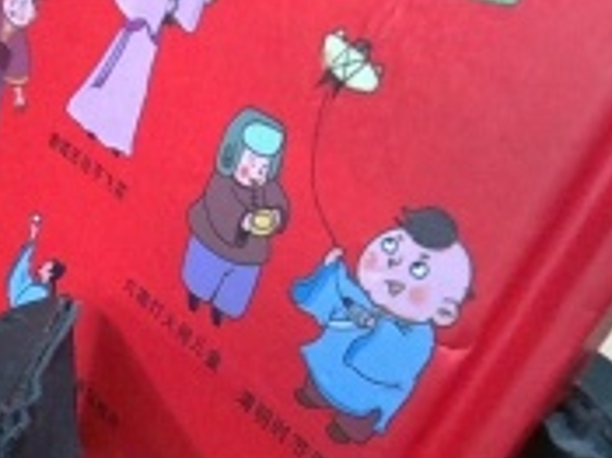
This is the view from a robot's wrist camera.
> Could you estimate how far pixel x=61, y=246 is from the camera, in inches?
Roughly 4.0 inches.
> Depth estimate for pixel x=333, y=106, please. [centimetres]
Maybe 8.0 centimetres.
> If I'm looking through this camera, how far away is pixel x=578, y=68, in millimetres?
About 68 millimetres from the camera.
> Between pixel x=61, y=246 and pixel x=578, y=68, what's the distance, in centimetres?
Estimated: 6.8 centimetres.
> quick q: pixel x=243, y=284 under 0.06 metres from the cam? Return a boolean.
false
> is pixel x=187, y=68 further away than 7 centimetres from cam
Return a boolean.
true
